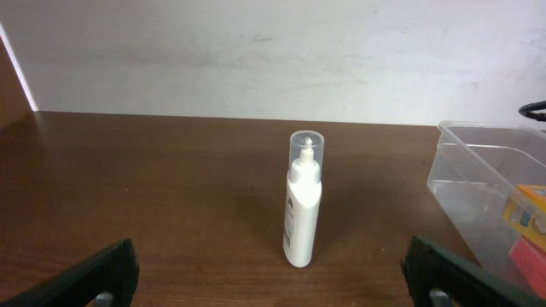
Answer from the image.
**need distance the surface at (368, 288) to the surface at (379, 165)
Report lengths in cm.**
24.8cm

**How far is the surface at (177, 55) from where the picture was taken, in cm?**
55.9cm

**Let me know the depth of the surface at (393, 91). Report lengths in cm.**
58.8cm

